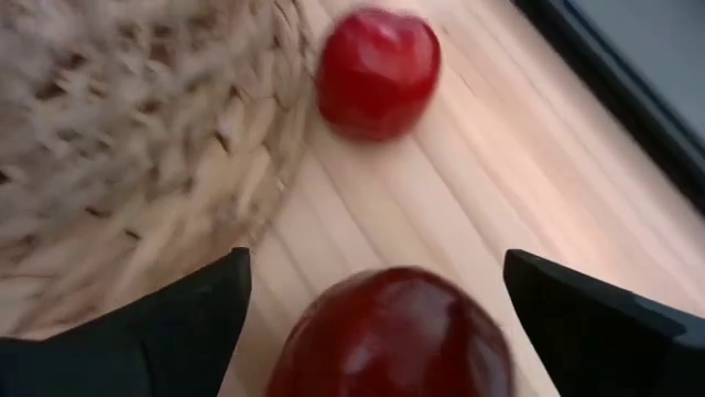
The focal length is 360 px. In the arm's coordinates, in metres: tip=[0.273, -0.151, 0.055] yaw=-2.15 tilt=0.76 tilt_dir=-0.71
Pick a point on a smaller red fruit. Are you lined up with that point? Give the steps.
Smaller red fruit: at (378, 72)
Spot straight below the gripper: (354, 293)
Offset right in the image ≈ 0.004 m
Offset up in the image ≈ 0.089 m
Image right, in the arm's axes = (cos(yaw), sin(yaw)) = (cos(-2.15), sin(-2.15)) = (-0.547, -0.837)
Image up, in the arm's axes = (-sin(yaw), cos(yaw)) = (0.837, -0.547)
Move = offset right × image right + offset up × image up = 0.004 × (-0.547, -0.837) + 0.089 × (0.837, -0.547) = (0.072, -0.052) m
Target = tip + move = (0.273, -0.151) + (0.072, -0.052) = (0.345, -0.203) m
Distance to move = √(0.072² + (-0.052)²) = 0.089 m
Lined up (within 0.02 m)? 0.089 ≥ 0.02, so no
